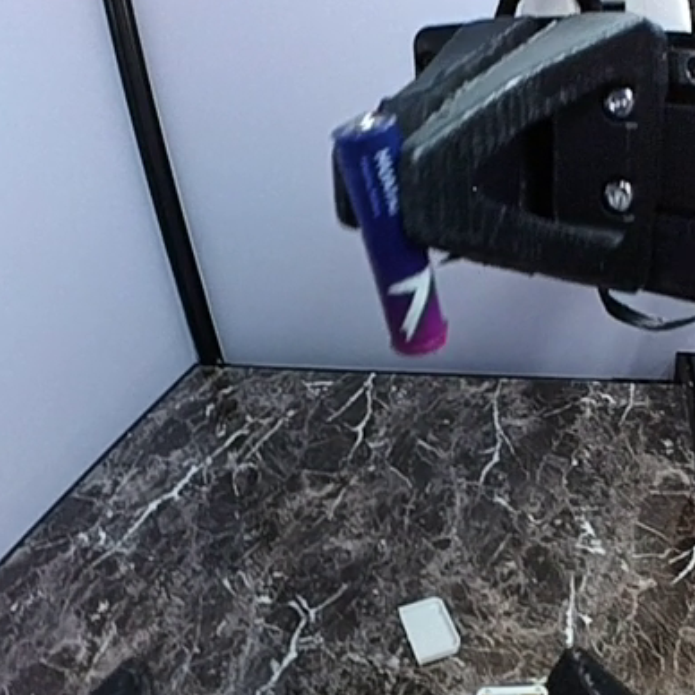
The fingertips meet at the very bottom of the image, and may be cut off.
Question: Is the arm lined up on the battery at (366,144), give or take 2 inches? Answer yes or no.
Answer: no

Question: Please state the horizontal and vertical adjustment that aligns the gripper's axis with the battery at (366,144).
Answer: It's 1 millimetre to the right and 81 millimetres up in the gripper's frame.

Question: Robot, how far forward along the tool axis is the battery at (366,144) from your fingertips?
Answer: 32 millimetres or so.

